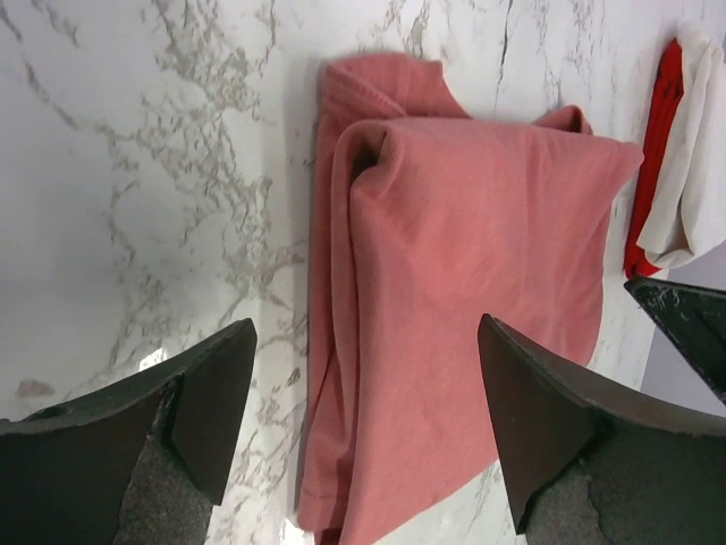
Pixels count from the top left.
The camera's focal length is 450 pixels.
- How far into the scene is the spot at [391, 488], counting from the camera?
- 20.1 centimetres.
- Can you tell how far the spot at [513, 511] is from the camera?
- 11.3 centimetres.
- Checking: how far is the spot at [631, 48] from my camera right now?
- 36.6 centimetres.
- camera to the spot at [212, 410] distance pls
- 10.8 centimetres.
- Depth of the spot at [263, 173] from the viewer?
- 16.1 centimetres.
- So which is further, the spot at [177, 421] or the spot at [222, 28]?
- The spot at [222, 28].
